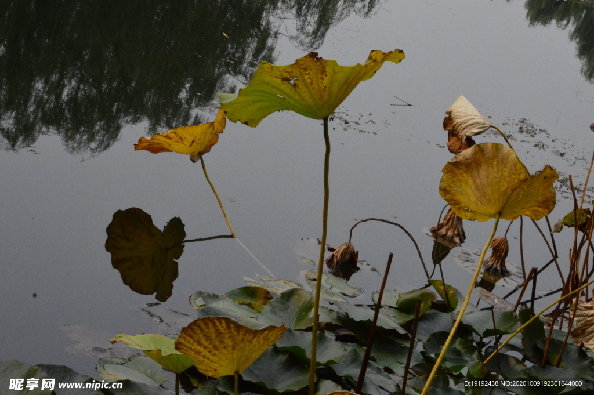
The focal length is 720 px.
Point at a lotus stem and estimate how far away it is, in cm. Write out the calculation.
Pixel: (217, 197)
Endpoints: (200, 155), (236, 238)
Size in the image = sqrt((236 - 200)^2 + (238 - 155)^2) = 90 px
Physical size ≈ 19.0 cm
Distance = focal length * physical size / size in the image = 720 * 19.0 / 90 = 152.0 cm
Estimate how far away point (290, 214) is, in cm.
164.1
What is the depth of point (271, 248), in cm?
151.0
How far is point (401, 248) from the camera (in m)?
1.629
